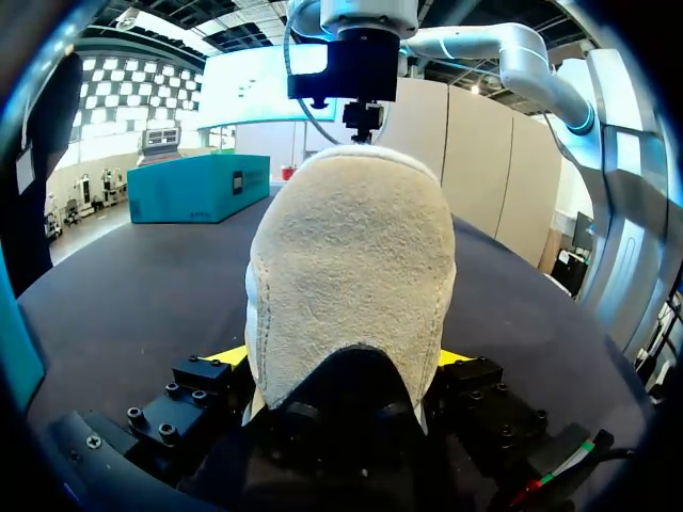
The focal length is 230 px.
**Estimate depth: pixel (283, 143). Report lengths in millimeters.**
~2226 millimetres

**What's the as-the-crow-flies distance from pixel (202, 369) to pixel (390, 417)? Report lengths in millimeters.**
~65 millimetres

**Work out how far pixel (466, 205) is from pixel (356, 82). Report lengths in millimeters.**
~2317 millimetres

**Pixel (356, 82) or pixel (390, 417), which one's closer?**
Pixel (390, 417)

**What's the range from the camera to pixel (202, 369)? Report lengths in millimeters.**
~64 millimetres

